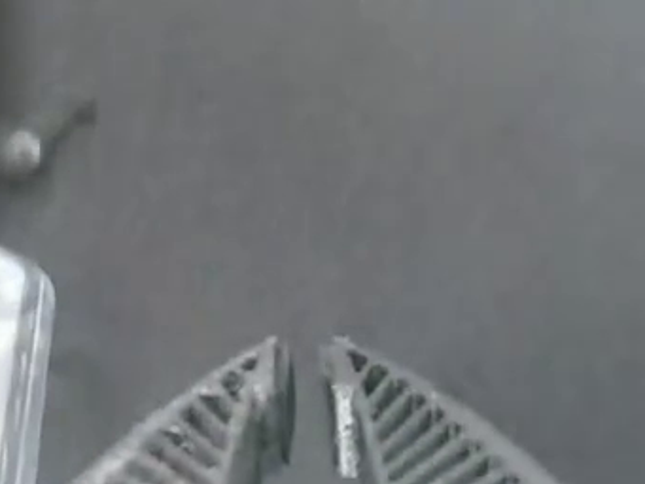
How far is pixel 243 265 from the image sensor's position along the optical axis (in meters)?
0.225

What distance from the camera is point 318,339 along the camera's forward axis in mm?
220

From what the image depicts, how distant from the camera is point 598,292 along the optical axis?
245 millimetres

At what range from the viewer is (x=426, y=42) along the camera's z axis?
273 millimetres

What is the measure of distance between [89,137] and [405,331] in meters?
0.099

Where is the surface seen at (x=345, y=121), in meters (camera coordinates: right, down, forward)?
(0.007, -0.035, 0.251)

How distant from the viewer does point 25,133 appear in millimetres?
229

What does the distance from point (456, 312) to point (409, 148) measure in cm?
5.3

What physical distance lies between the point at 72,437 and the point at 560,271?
138 millimetres

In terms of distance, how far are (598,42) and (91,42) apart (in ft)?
0.551

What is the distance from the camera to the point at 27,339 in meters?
0.199

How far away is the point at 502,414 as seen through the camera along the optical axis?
0.725 ft

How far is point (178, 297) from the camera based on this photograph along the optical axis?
21.8cm

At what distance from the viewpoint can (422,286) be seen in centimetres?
23.3

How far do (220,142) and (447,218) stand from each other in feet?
0.222

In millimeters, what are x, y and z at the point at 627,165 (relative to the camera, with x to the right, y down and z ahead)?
(97, -24, 269)

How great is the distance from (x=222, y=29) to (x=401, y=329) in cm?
10.5

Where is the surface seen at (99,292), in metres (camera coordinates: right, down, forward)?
(-0.055, 0.012, 0.215)
